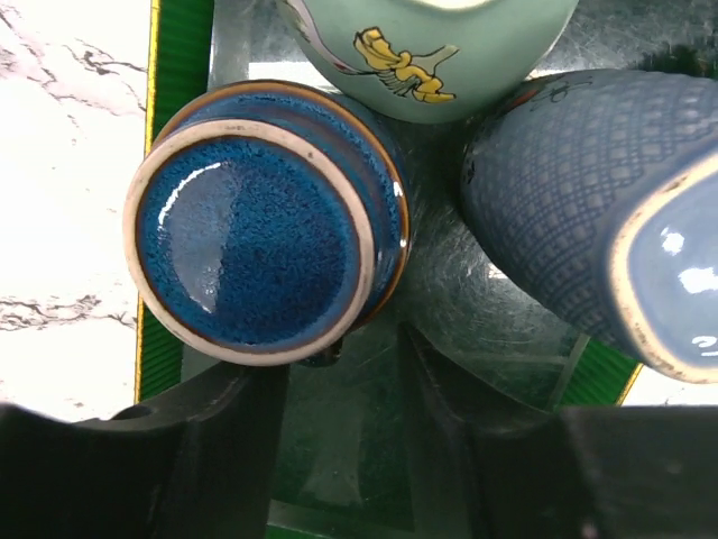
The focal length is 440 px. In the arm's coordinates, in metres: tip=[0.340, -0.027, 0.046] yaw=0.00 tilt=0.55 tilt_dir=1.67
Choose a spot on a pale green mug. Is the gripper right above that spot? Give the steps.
Pale green mug: at (422, 61)
Where the gripper would land: (350, 298)
Offset right in the image ≈ 0.022 m
Offset up in the image ≈ 0.080 m
Image right, in the arm's axes = (cos(yaw), sin(yaw)) = (cos(0.00), sin(0.00)) = (1.000, 0.000)
Image up, in the arm's axes = (-sin(yaw), cos(yaw)) = (0.000, 1.000)
Move = offset right × image right + offset up × image up = 0.022 × (1.000, 0.000) + 0.080 × (0.000, 1.000) = (0.022, 0.080) m
Target = tip + move = (0.340, -0.027) + (0.022, 0.080) = (0.362, 0.053) m
Length of the move = √(0.022² + 0.080²) = 0.083 m
Lined up (within 0.02 m)? 0.083 ≥ 0.02, so no
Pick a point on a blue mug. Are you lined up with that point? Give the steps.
Blue mug: at (267, 210)
Where the gripper would land: (350, 298)
Offset right in the image ≈ -0.008 m
Offset up in the image ≈ 0.051 m
Image right, in the arm's axes = (cos(yaw), sin(yaw)) = (cos(0.00), sin(0.00)) = (1.000, 0.000)
Image up, in the arm's axes = (-sin(yaw), cos(yaw)) = (0.000, 1.000)
Move = offset right × image right + offset up × image up = -0.008 × (1.000, 0.000) + 0.051 × (0.000, 1.000) = (-0.008, 0.051) m
Target = tip + move = (0.340, -0.027) + (-0.008, 0.051) = (0.332, 0.024) m
Length of the move = √((-0.008)² + 0.051²) = 0.052 m
Lined up (within 0.02 m)? 0.052 ≥ 0.02, so no
